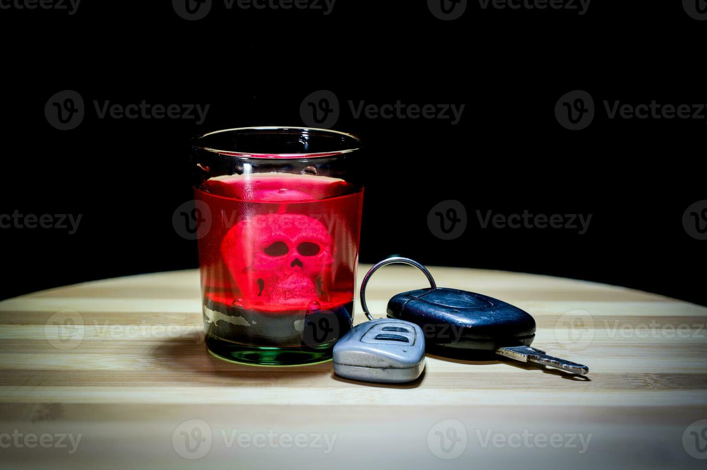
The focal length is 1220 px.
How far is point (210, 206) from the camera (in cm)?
48.0
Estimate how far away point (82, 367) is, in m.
0.47
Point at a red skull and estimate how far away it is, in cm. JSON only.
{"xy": [279, 259], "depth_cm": 46.7}
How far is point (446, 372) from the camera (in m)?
0.47
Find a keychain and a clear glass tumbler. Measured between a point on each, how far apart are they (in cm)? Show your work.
Keychain: pixel (435, 333), depth ≈ 49.0 cm
Clear glass tumbler: pixel (276, 241), depth ≈ 46.7 cm
Gap in the image plane ≈ 7.3 cm
Depth gap = 49.0 − 46.7 = 2.3 cm
Straight-line distance = √(gap in the image plane² + depth gap²) = √(7.3² + 2.3²) = 7.7 cm
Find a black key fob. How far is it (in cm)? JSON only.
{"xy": [462, 319], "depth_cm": 48.7}
